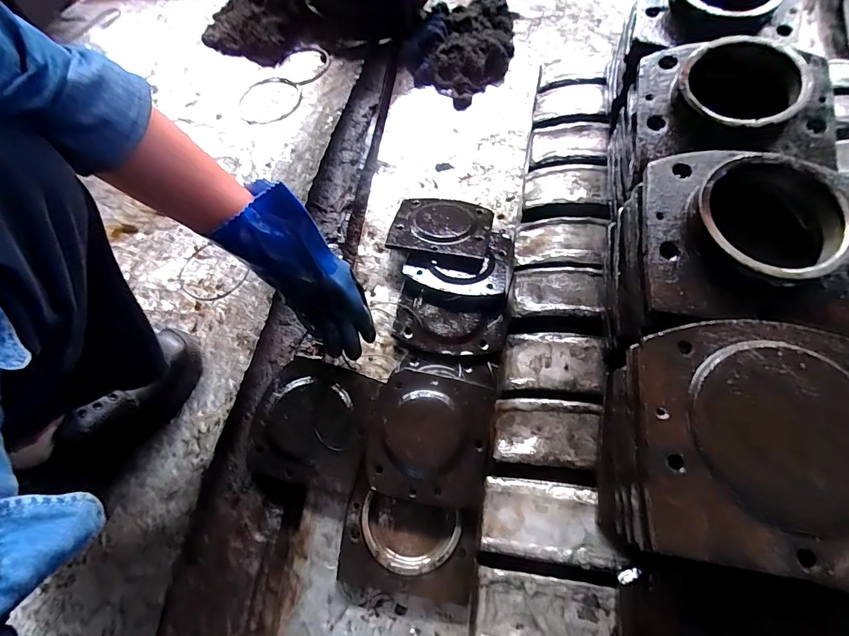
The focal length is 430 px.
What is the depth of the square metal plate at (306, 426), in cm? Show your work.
Edges: (326, 362), (294, 484)
Actual size ≈ 16.2 cm
Size in pixels = sqrt((326 - 294)^2 + (484 - 362)^2) = 126 px
Distance = focal length * actual size / size in pixels = 430 * 16.2 / 126 = 55.3 cm
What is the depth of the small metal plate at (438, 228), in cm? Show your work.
Edges: (393, 220), (491, 232)
Actual size ≈ 16.1 cm
Size in pixels = sqrt((491 - 393)^2 + (232 - 220)^2) = 99 px
Distance = focal length * actual size / size in pixels = 430 * 16.1 / 99 = 69.9 cm
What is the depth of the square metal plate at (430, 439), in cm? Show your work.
Edges: (441, 374), (418, 502)
Actual size ≈ 16.2 cm
Size in pixels = sqrt((441 - 418)^2 + (502 - 374)^2) = 130 px
Distance = focal length * actual size / size in pixels = 430 * 16.2 / 130 = 53.6 cm
